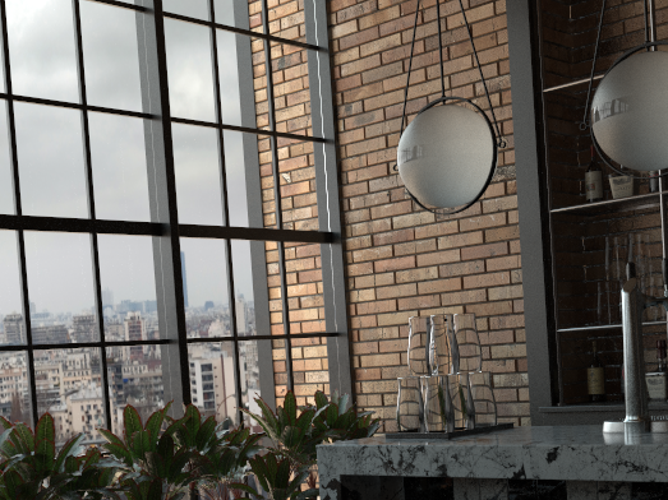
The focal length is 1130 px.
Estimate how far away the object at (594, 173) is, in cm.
543.8
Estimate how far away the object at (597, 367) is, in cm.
548.8
